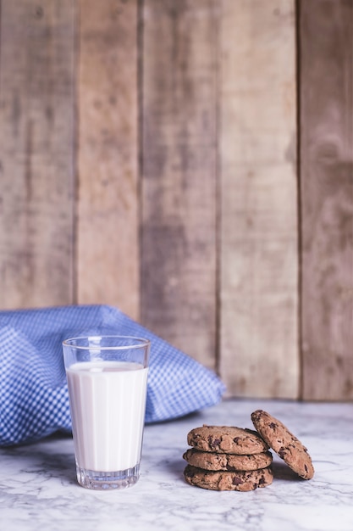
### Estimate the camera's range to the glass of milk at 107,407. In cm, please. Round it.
Approximately 80 cm.

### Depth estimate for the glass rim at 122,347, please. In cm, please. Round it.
I'd say 82 cm.

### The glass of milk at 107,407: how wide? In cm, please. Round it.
6 cm

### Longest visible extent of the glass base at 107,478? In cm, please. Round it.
About 5 cm.

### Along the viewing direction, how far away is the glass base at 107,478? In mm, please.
About 811 mm.

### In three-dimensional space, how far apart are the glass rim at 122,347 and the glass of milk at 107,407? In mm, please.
They're about 51 mm apart.

